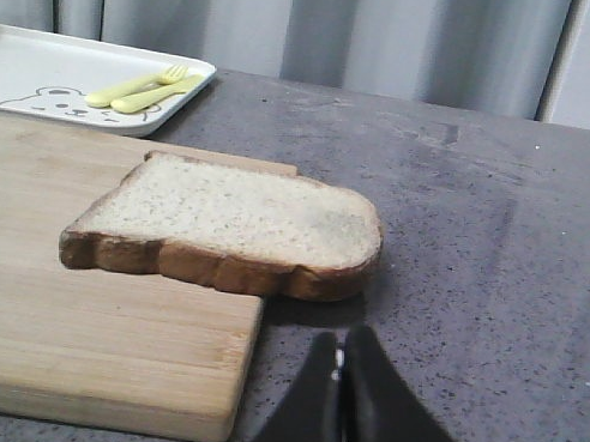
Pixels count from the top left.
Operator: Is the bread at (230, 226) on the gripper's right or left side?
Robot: left
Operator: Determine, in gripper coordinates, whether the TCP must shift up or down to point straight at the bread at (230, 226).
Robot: down
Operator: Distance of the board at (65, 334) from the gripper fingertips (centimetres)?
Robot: 14.3cm
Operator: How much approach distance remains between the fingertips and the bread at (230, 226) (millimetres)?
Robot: 161mm
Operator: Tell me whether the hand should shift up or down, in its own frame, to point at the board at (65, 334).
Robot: down
